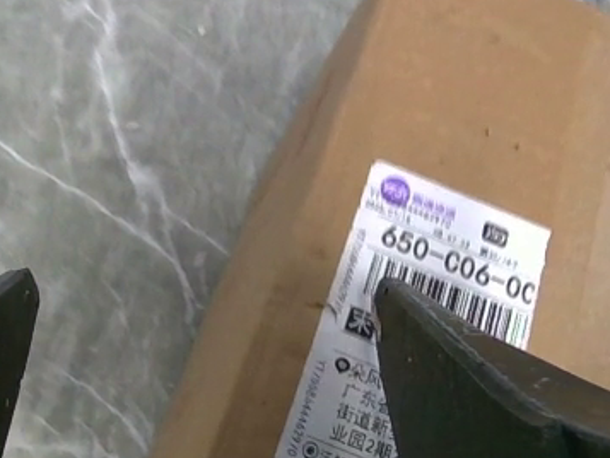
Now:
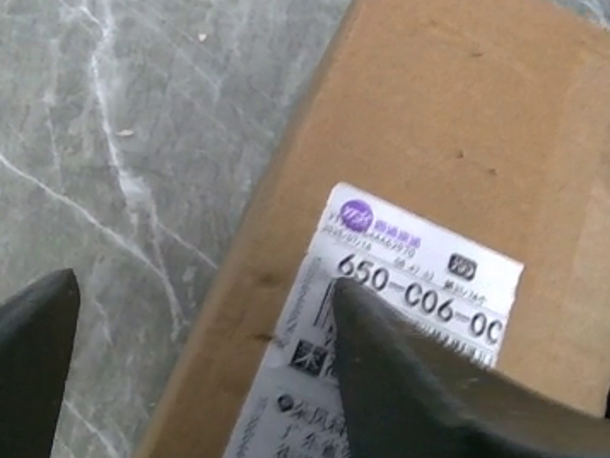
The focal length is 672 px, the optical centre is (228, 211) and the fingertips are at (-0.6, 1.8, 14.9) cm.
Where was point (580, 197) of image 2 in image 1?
[597, 168]
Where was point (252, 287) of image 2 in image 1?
[304, 260]
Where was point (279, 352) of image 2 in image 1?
[333, 319]
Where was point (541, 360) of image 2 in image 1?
[572, 317]
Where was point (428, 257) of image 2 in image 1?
[463, 226]
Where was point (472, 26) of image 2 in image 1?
[489, 13]
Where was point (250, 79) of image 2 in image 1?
[249, 70]
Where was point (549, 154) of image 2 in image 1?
[567, 129]
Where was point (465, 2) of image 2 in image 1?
out of view
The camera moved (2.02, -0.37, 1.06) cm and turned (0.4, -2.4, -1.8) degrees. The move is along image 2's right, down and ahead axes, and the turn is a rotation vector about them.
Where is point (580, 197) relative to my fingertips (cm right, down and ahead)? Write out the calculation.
In image 1: (597, 168)
Lens distortion: small
Without the rotation = (597, 168) rotated by (-0.4, 2.4, 1.8) degrees = (636, 184)
Parallax in x = 636 - 580 = 56 px
Pixels from centre = 636 - 228 = 408 px
Depth = (focal length * move right - pixels from centre * move ahead) / parallax = (672 * 2.02 - 408 * 1.06) / 56 = (1357.44 - 432.48) / 56 = 924.96 / 56 = 16.5 cm
Right of the camera = (x - centre x) * depth / focal length = (580 - 228) * 16.5 / 672 = 8.6 cm
Down from the camera = (y - centre y) * depth / focal length = (197 - 211) * 16.5 / 672 = -0.3 cm
Offset = (right, down, depth) - fingertips = (8.6, -0.3, 16.5) - (-0.6, 1.8, 14.9) = (9.2, -2.1, 1.6) cm
Between the fingers? no
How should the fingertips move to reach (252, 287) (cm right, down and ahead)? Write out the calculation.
In image 1: (304, 260)
Lens distortion: small
Without the rotation = (304, 260) rotated by (-0.4, 2.4, 1.8) degrees = (331, 268)
Parallax in x = 331 - 252 = 79 px
Pixels from centre = 331 - 228 = 103 px
Depth = (focal length * move right - pixels from centre * move ahead) / parallax = (672 * 2.02 - 103 * 1.06) / 79 = (1357.44 - 109.18) / 79 = 1248.26 / 79 = 15.8 cm
Right of the camera = (x - centre x) * depth / focal length = (252 - 228) * 15.8 / 672 = 0.6 cm
Down from the camera = (y - centre y) * depth / focal length = (287 - 211) * 15.8 / 672 = 1.8 cm
Offset = (right, down, depth) - fingertips = (0.6, 1.8, 15.8) - (-0.6, 1.8, 14.9) = (1.2, 0.0, 0.9) cm
Between the fingers? maybe
